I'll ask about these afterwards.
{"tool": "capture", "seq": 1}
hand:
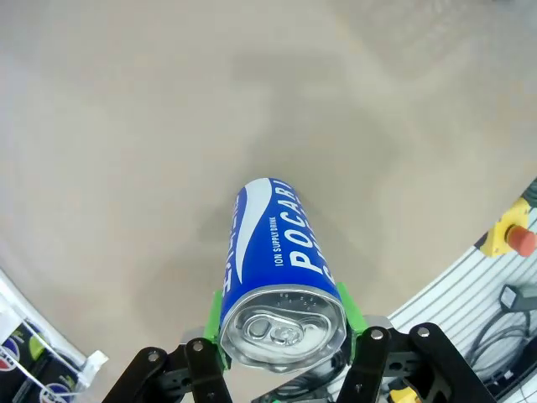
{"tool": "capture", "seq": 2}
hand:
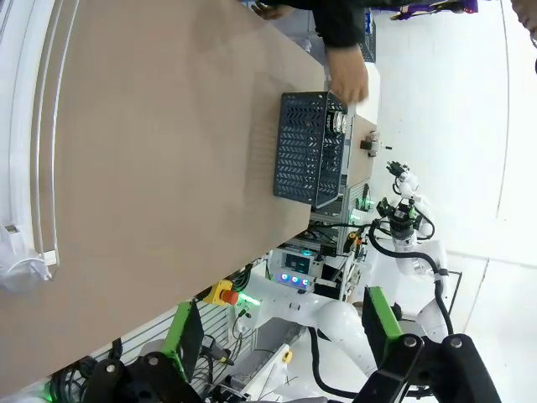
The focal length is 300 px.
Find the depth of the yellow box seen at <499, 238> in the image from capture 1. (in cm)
35.3
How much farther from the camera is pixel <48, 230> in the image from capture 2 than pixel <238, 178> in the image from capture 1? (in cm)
5.7
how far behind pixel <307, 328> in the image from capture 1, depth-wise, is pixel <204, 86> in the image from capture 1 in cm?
9.6
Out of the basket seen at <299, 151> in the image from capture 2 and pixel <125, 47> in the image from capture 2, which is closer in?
pixel <125, 47> in the image from capture 2
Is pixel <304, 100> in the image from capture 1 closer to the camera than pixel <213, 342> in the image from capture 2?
Yep.
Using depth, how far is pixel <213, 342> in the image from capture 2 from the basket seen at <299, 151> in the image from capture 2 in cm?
60.9
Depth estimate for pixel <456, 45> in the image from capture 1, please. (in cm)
19.8
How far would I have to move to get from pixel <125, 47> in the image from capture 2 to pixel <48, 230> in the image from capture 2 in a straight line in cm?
25.3
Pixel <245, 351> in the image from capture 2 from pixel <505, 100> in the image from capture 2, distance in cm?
459.1
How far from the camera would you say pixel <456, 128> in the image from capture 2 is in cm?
366.4
